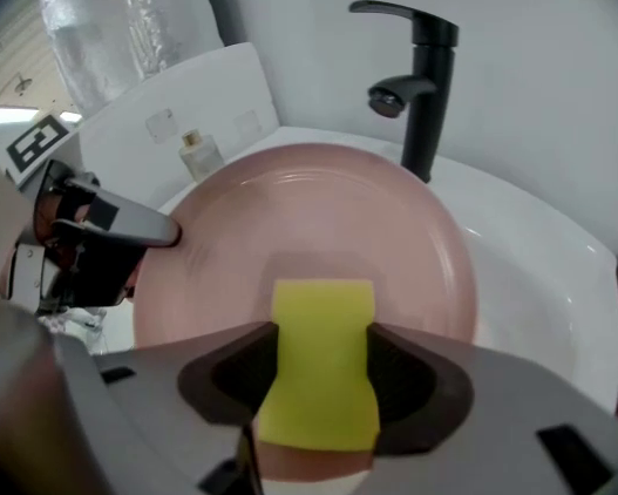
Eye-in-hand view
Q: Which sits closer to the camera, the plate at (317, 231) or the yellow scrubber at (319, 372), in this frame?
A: yellow scrubber
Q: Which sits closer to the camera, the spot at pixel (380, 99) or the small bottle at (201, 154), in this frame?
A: spot at pixel (380, 99)
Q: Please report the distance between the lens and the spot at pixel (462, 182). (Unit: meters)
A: 0.174
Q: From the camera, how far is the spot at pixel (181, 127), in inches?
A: 10.9
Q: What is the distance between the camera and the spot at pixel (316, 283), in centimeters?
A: 10.0
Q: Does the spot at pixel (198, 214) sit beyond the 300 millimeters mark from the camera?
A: No
